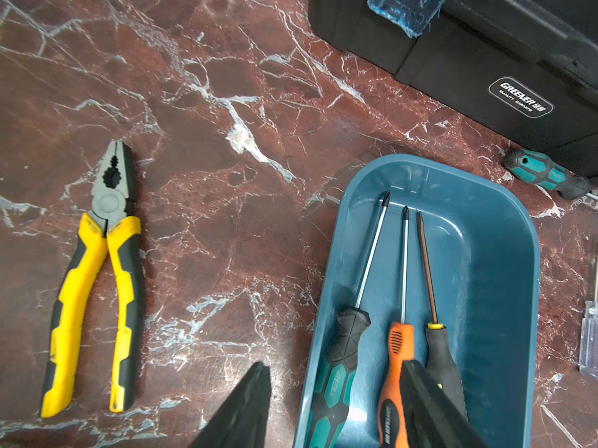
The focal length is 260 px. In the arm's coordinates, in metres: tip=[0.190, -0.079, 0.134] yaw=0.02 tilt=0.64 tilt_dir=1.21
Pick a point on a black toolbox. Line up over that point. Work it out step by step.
Black toolbox: pixel (577, 76)
Going straight down, the gripper lands at: (294, 308)
Gap right in the image: about 0.187 m
Gap up in the image: about 0.160 m
Image right, in the arm's axes = (cos(yaw), sin(yaw)) = (cos(0.02), sin(0.02)) = (1.000, 0.020)
Image up, in the arm's axes = (-sin(yaw), cos(yaw)) = (-0.020, 1.000)
Move = gap right * image right + gap up * image up = 0.187 * (1.000, 0.020) + 0.160 * (-0.020, 1.000) = (0.184, 0.164) m
Goal = tip + move = (0.190, -0.079) + (0.184, 0.164) = (0.374, 0.085) m
Length of the move = sqrt(0.184^2 + 0.164^2) = 0.246 m
Lined up before moving (within 0.02 m)? 0.246 >= 0.02, so no
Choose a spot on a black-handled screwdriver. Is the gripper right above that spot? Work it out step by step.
Black-handled screwdriver: pixel (339, 362)
Going straight down, the gripper lands at: (294, 308)
Gap right in the image: about 0.030 m
Gap up in the image: about -0.034 m
Image right, in the arm's axes = (cos(yaw), sin(yaw)) = (cos(0.02), sin(0.02)) = (1.000, 0.020)
Image up, in the arm's axes = (-sin(yaw), cos(yaw)) = (-0.020, 1.000)
Move = gap right * image right + gap up * image up = 0.030 * (1.000, 0.020) + (-0.034) * (-0.020, 1.000) = (0.031, -0.033) m
Goal = tip + move = (0.190, -0.079) + (0.031, -0.033) = (0.221, -0.112) m
Length of the move = sqrt(0.031^2 + (-0.033)^2) = 0.045 m
Lined up (within 0.02 m)? 0.045 >= 0.02, so no
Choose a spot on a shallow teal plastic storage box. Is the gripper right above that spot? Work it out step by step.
Shallow teal plastic storage box: pixel (478, 225)
Going straight down, the gripper lands at: (294, 308)
Gap right in the image: about 0.165 m
Gap up in the image: about 0.068 m
Image right, in the arm's axes = (cos(yaw), sin(yaw)) = (cos(0.02), sin(0.02)) = (1.000, 0.020)
Image up, in the arm's axes = (-sin(yaw), cos(yaw)) = (-0.020, 1.000)
Move = gap right * image right + gap up * image up = 0.165 * (1.000, 0.020) + 0.068 * (-0.020, 1.000) = (0.164, 0.071) m
Goal = tip + move = (0.190, -0.079) + (0.164, 0.071) = (0.354, -0.008) m
Length of the move = sqrt(0.164^2 + 0.071^2) = 0.179 m
Lined up (within 0.02 m)? 0.179 >= 0.02, so no
